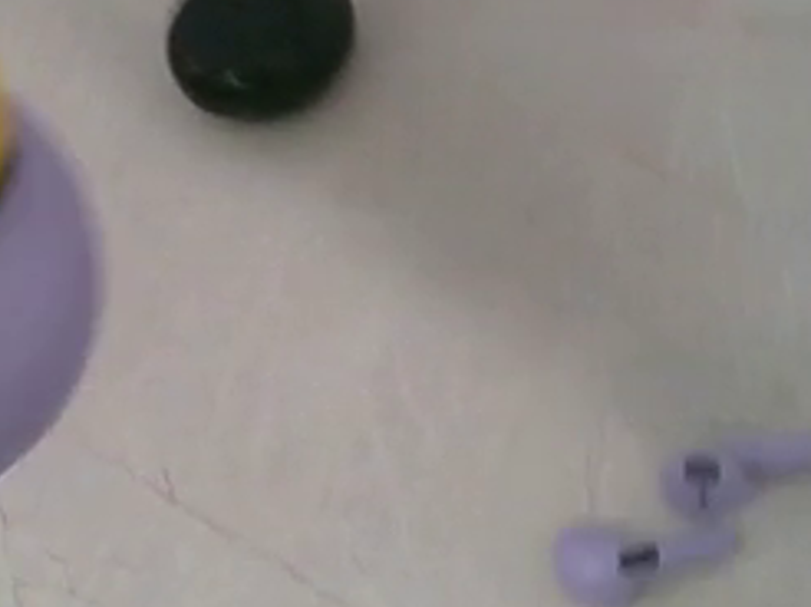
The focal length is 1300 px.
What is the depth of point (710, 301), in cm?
27.2
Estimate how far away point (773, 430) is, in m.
0.254
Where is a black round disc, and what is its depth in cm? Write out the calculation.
Location: (258, 37)
Opposite edges: (169, 36), (354, 36)
Size in the image = 354 − 169 = 185 px
Actual size ≈ 4.7 cm
Depth = focal length × actual size / size in the image = 1300 × 4.7 / 185 = 33.0 cm
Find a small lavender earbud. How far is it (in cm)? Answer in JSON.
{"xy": [611, 565], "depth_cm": 23.6}
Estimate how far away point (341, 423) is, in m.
0.283
